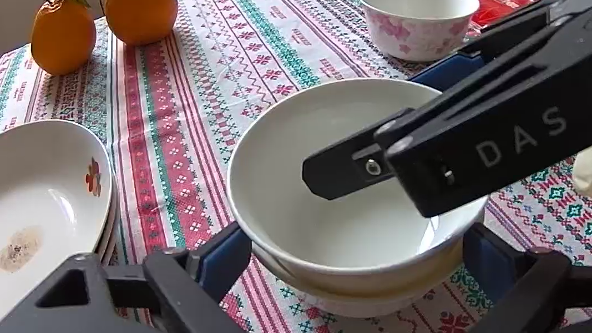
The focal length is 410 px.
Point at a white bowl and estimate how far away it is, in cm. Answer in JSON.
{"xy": [422, 31], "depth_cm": 33.0}
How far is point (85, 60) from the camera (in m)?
0.37
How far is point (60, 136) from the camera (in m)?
0.23
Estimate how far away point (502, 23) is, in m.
0.19
